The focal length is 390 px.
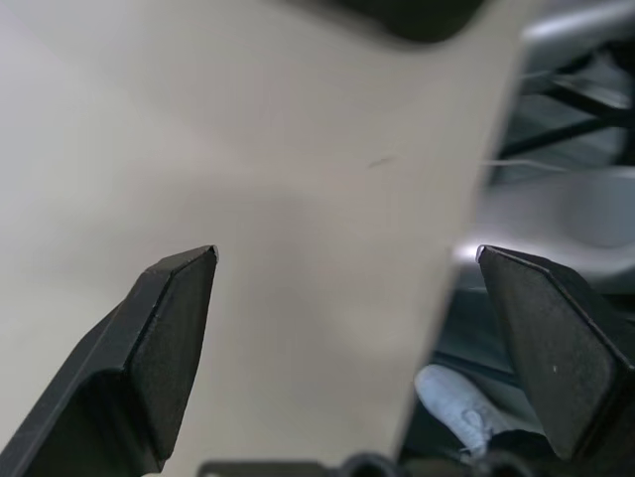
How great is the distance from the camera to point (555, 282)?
0.248 ft

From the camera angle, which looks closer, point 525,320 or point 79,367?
point 79,367

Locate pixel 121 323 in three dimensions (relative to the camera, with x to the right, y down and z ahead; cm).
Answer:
(-3.3, 1.4, 6.6)

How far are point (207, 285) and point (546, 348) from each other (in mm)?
76

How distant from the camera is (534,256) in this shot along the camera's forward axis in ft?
0.28

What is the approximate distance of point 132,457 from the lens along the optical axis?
0.07 m

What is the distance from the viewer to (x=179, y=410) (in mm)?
78

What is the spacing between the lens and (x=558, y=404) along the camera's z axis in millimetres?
72

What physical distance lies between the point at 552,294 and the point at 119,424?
80 millimetres

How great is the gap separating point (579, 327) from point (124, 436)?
0.259 ft

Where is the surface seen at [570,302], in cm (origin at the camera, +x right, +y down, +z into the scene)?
(4.6, 1.2, 7.1)

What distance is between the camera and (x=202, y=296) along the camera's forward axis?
3.67 inches

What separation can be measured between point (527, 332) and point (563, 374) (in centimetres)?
1.3

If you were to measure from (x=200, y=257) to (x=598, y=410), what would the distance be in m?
0.08

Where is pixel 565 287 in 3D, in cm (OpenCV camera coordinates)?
(4.6, 0.9, 7.3)

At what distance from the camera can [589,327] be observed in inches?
2.58

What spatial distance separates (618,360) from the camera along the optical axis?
61 mm

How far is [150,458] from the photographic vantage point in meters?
0.07
